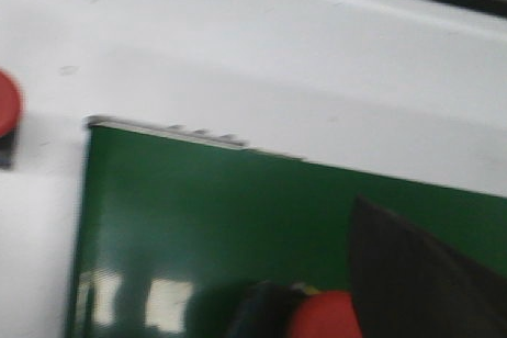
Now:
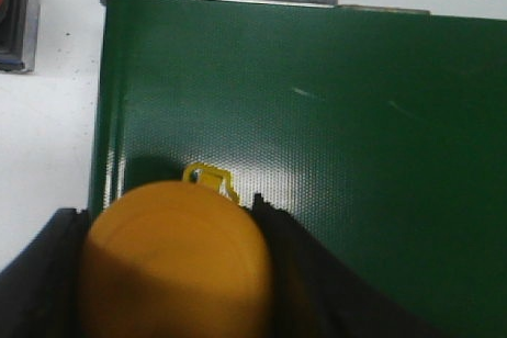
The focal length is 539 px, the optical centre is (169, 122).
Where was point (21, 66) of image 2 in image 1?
[9, 165]
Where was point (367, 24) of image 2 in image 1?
[261, 164]
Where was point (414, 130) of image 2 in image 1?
[288, 238]
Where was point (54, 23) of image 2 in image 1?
[34, 134]
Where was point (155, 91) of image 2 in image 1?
[118, 195]
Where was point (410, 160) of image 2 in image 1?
[285, 259]
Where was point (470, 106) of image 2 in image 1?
[324, 225]
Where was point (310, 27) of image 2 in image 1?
[225, 162]
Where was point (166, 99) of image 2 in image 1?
[125, 201]
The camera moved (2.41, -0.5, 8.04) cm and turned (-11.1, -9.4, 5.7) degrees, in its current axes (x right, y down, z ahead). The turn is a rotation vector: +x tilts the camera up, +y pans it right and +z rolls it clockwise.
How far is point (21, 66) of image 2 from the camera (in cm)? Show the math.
Same point in image 1: (9, 165)
Lens distortion: small
Without the rotation = (9, 165) rotated by (11.1, 9.4, -5.7) degrees = (101, 71)
Parallax in x = 101 − 21 = 80 px
Pixels from centre = 101 − 169 = -68 px
Depth = (focal length × move right − pixels from centre × move ahead) / parallax = (539 × 2.41 − (-68) × 8.04) / 80 = (1298.99 − (-546.72)) / 80 = 1845.71 / 80 = 23.1 cm
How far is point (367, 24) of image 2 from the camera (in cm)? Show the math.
Same point in image 1: (261, 164)
Lens distortion: small
Without the rotation = (261, 164) rotated by (11.1, 9.4, -5.7) degrees = (355, 44)
Parallax in y = 44 − 24 = 20 px
Pixels from centre = 44 − 122 = -78 px
Depth = (focal length × move down − pixels from centre × move ahead) / parallax = (539 × (-0.5) − (-78) × 8.04) / 20 = (-269.5 − (-627.12)) / 20 = 357.62 / 20 = 17.9 cm
